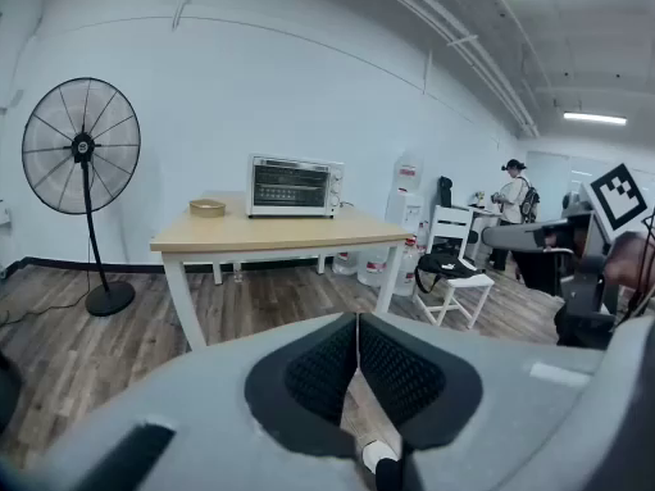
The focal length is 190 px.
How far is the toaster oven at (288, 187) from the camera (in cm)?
84.7
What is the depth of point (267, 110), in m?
1.353
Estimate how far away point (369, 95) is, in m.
1.772
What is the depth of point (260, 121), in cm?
135.0
